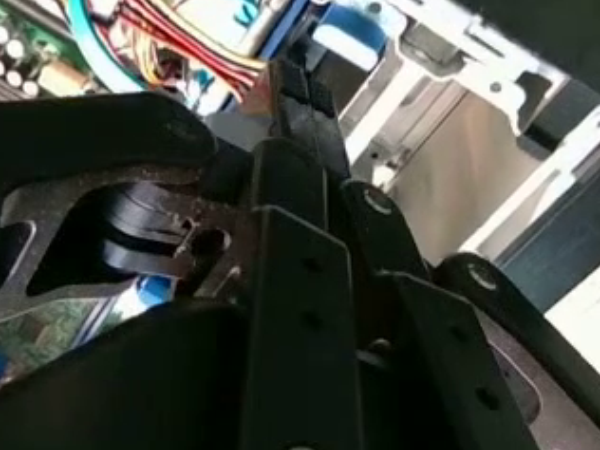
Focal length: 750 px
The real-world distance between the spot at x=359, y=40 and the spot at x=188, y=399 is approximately 12cm.
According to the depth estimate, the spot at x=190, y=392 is 8cm from the camera.
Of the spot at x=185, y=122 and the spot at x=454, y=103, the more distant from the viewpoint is the spot at x=454, y=103.
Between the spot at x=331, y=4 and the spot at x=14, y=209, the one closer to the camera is the spot at x=14, y=209.
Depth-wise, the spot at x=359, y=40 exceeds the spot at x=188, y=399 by 10cm.
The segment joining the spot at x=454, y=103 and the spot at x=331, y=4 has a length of 19cm.
